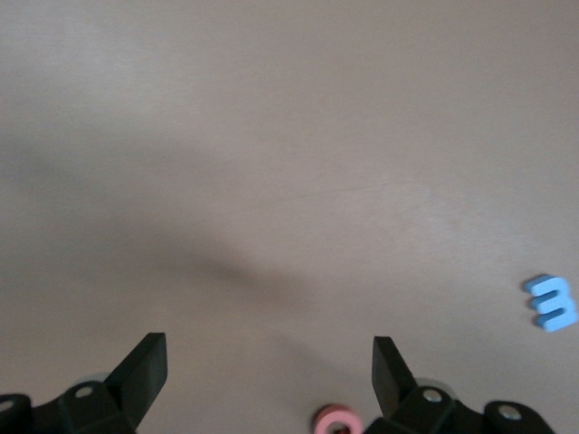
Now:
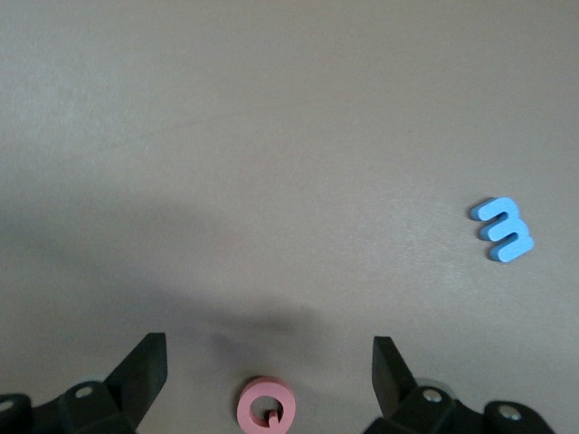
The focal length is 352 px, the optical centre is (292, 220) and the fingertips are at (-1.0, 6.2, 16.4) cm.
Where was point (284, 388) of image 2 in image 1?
[353, 417]
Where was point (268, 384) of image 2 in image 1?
[340, 413]
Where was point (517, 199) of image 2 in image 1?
[569, 280]
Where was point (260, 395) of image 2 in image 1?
[334, 420]
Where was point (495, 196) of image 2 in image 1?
[549, 274]
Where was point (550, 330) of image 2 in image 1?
out of view
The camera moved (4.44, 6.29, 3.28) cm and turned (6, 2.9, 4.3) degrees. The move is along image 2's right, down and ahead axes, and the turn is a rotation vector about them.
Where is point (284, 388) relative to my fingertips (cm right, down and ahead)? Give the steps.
Match in image 1: (353, 417)
Lens distortion: small
With the camera's turn undone = (353, 417) rotated by (-6, -2.9, -4.3) degrees = (355, 462)
Parallax in y = 462 − 388 = 74 px
Pixels from centre = 462 − 220 = 242 px
Depth = (focal length × move down − pixels from centre × move ahead) ÷ parallax = (352 × 6.29 − 242 × 3.28) ÷ 74 = (2214.08 − 793.76) ÷ 74 = 1420.32 ÷ 74 = 19.2 cm
Right of the camera = (x − centre x) × depth ÷ focal length = (284 − 292) × 19.2 ÷ 352 = -0.4 cm
Down from the camera = (y − centre y) × depth ÷ focal length = (388 − 220) × 19.2 ÷ 352 = 9.2 cm
From the fingertips = (right, down, depth) − fingertips = (-0.4, 9.2, 19.2) − (-1.0, 6.2, 16.4) = (0.6, 3.0, 2.8) cm
Between the fingers? no
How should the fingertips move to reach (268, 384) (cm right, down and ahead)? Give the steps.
Match in image 1: (340, 413)
Lens distortion: small
With the camera's turn undone = (340, 413) rotated by (-6, -2.9, -4.3) degrees = (341, 459)
Parallax in y = 459 − 384 = 75 px
Pixels from centre = 459 − 220 = 239 px
Depth = (focal length × move down − pixels from centre × move ahead) ÷ parallax = (352 × 6.29 − 239 × 3.28) ÷ 75 = (2214.08 − 783.92) ÷ 75 = 1430.16 ÷ 75 = 19.1 cm
Right of the camera = (x − centre x) × depth ÷ focal length = (268 − 292) × 19.1 ÷ 352 = -1.3 cm
Down from the camera = (y − centre y) × depth ÷ focal length = (384 − 220) × 19.1 ÷ 352 = 8.9 cm
From the fingertips = (right, down, depth) − fingertips = (-1.3, 8.9, 19.1) − (-1.0, 6.2, 16.4) = (-0.3, 2.7, 2.7) cm
Between the fingers? no
